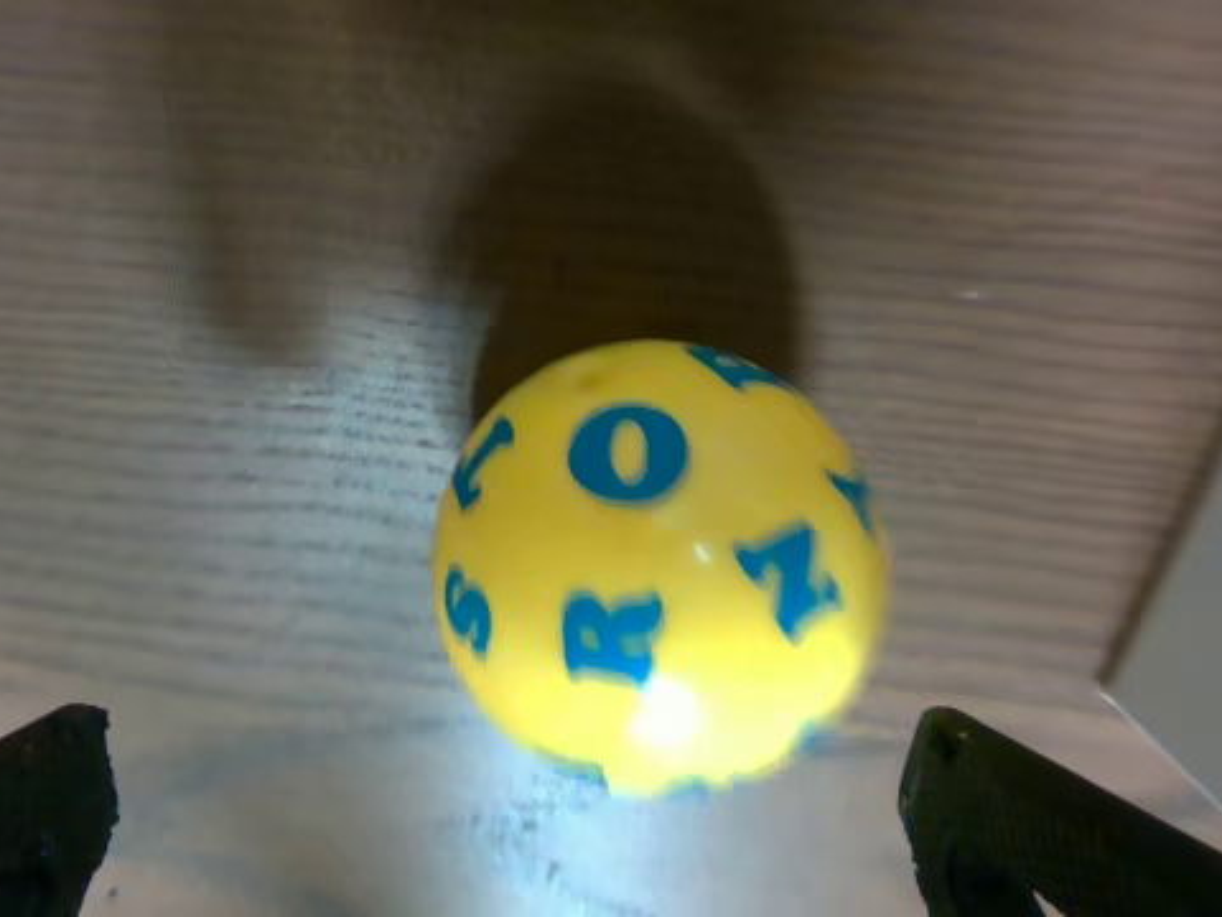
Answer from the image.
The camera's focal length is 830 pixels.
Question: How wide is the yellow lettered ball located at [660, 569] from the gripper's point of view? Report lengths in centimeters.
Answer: 5.8 centimeters

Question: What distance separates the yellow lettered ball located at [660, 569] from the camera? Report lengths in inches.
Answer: 3.7 inches

